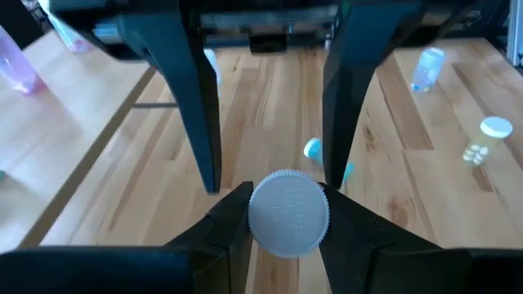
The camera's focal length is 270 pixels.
object width the blue bottle @ (433, 55)	35 mm.
the yellow bottle @ (496, 126) depth estimate	286 mm.
the pink bottle @ (17, 69) z-depth	253 mm.
